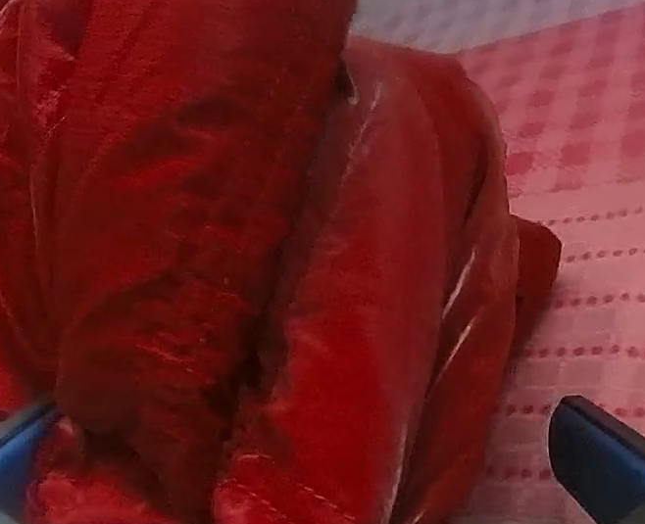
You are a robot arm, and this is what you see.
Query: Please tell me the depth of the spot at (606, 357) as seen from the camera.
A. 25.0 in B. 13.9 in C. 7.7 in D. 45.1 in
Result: C
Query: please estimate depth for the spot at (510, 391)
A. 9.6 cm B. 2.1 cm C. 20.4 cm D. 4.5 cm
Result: C
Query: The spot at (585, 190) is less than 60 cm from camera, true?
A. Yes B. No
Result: A
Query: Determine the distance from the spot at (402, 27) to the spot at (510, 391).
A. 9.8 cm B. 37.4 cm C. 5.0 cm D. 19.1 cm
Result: B
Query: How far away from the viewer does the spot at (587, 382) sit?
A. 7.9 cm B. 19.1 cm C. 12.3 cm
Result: B
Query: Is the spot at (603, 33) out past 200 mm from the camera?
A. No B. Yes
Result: B
